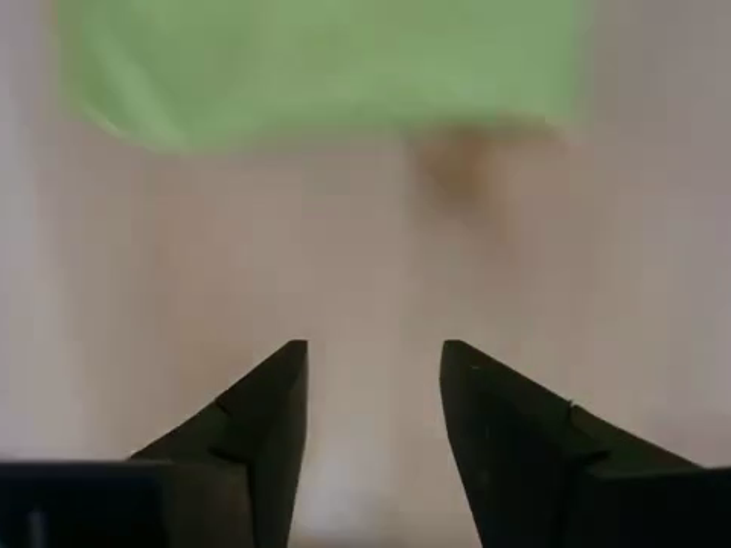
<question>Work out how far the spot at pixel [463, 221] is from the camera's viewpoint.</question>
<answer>0.170 metres</answer>
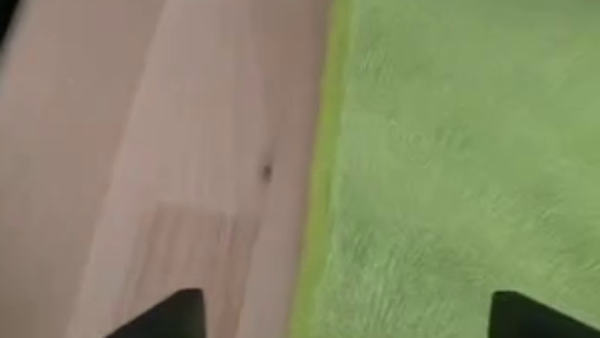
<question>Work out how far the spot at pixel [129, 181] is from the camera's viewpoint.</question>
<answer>0.185 metres</answer>
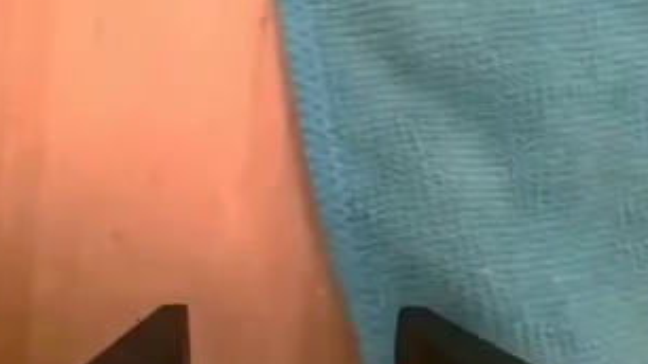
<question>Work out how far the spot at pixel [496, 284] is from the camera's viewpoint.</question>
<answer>0.124 metres</answer>
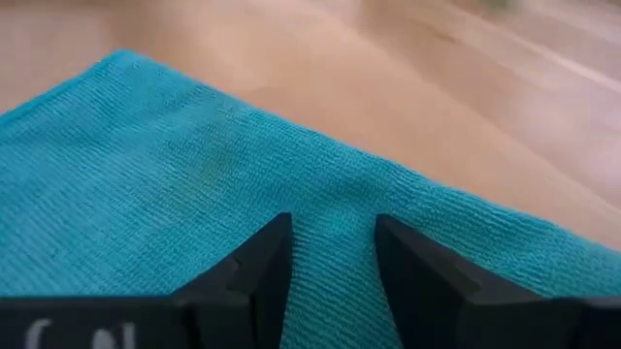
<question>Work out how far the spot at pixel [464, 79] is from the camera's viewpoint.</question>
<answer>0.163 metres</answer>
